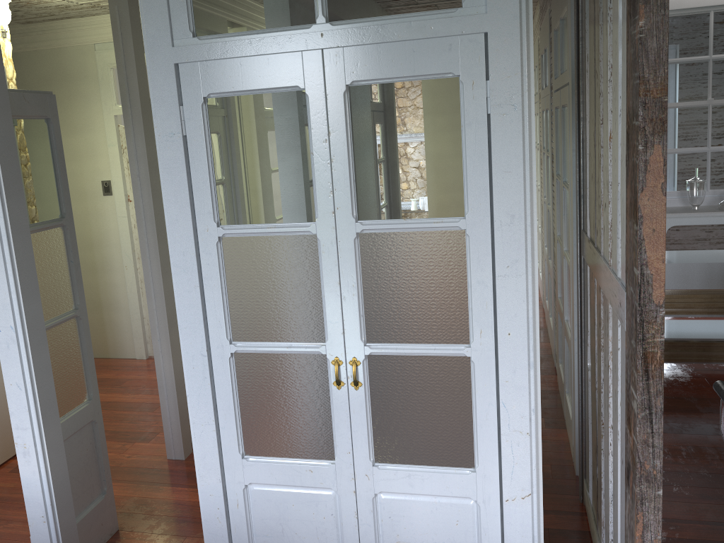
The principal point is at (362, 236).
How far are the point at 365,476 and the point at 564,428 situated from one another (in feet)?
6.91

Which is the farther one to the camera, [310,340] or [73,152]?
[73,152]

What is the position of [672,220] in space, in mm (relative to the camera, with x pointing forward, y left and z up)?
(4487, -2222, 117)

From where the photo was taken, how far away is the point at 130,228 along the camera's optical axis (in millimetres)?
5502

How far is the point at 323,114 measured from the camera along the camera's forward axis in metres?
2.05

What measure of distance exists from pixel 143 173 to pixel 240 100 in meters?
1.66

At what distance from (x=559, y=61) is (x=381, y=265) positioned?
238cm

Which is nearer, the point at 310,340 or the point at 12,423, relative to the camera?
the point at 310,340

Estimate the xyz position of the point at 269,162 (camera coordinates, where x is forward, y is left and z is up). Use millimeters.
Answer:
(2134, 315, 251)

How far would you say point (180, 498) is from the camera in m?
3.42

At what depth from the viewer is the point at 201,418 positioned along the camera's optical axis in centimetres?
235

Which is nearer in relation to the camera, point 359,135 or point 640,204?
point 640,204

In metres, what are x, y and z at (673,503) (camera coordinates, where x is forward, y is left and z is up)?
(3.09, -1.54, -1.32)

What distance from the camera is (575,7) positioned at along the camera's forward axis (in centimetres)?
275

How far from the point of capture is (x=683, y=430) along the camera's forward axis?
3786 mm

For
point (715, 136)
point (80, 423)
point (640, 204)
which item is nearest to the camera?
point (640, 204)

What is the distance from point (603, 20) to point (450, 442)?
1.55m

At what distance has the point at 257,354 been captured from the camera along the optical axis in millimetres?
2277

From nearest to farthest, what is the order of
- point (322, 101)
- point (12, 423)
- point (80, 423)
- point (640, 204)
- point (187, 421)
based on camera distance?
point (640, 204) < point (322, 101) < point (12, 423) < point (80, 423) < point (187, 421)

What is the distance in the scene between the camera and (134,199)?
3592 millimetres

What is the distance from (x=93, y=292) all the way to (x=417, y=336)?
4.44 metres

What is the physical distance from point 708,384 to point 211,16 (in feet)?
13.5

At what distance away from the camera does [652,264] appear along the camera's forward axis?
64.7 inches
